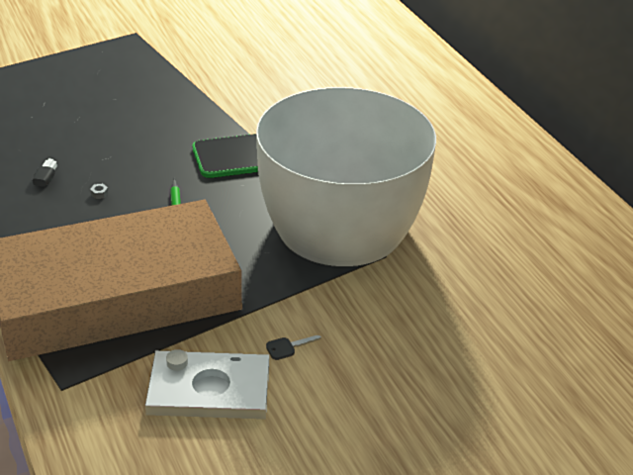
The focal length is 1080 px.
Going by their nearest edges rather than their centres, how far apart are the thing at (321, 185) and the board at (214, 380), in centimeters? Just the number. 14.0
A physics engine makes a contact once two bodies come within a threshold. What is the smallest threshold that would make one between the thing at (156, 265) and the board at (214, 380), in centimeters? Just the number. 3.8
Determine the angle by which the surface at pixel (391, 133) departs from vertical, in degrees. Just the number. 5
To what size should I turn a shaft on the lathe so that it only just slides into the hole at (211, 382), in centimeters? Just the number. 3.4
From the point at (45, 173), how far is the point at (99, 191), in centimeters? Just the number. 6.9
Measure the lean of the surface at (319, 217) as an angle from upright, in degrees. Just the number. 6
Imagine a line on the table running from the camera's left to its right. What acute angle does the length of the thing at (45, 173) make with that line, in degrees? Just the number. 81
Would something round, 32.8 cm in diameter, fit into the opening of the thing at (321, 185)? Nope.
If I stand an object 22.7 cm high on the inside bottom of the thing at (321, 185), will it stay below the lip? Nope.
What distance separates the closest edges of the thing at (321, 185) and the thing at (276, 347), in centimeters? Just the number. 9.8
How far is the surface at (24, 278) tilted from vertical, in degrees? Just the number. 90
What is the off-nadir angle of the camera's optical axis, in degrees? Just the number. 52
